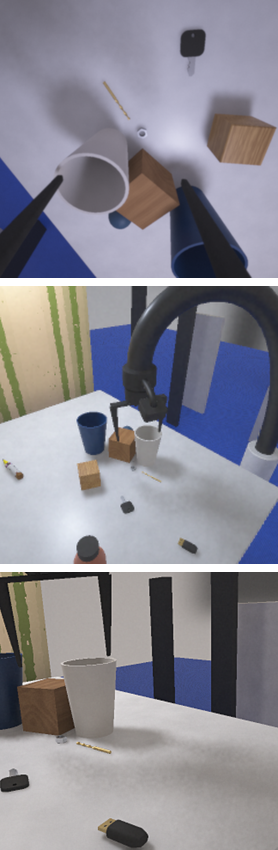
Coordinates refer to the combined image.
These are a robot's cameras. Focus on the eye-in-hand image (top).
The z-distance from the camera to the ball at (118, 220) is 25 cm.
The depth of the nut at (142, 135) exceeds that of the key at (192, 47) by 4 cm.
Of the cup at (96, 175) and the spot at pixel (153, 226), the camera is farther from the spot at pixel (153, 226).
From the viewpoint of this photo, the cube at (148, 191) is 20 cm away.
Comparing the spot at pixel (237, 171) with the spot at pixel (204, 26), the object at greater depth is the spot at pixel (237, 171).
